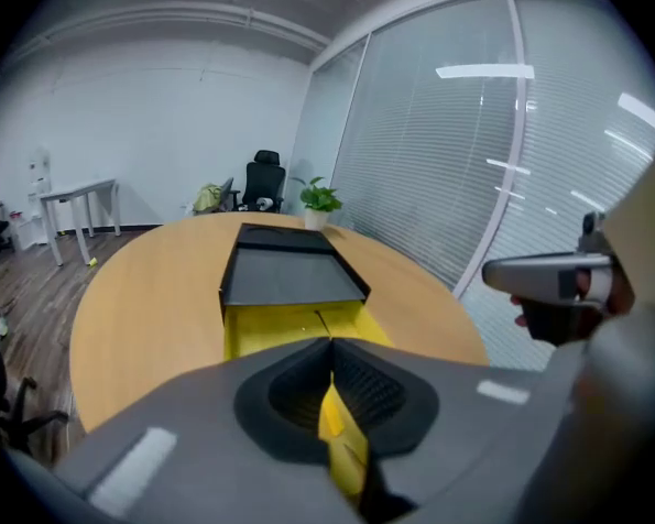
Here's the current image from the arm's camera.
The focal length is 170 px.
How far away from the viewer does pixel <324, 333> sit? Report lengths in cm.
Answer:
around 23.8 cm
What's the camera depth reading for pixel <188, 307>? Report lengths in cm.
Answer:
around 21.0 cm
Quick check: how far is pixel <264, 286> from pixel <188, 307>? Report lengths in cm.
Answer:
around 13.6 cm
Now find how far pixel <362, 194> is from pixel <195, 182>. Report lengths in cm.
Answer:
around 213.7 cm
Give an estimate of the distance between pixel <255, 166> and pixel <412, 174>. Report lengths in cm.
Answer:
around 193.9 cm
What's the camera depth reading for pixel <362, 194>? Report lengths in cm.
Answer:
around 97.7 cm
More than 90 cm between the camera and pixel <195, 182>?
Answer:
yes
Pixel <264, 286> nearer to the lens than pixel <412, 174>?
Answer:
yes
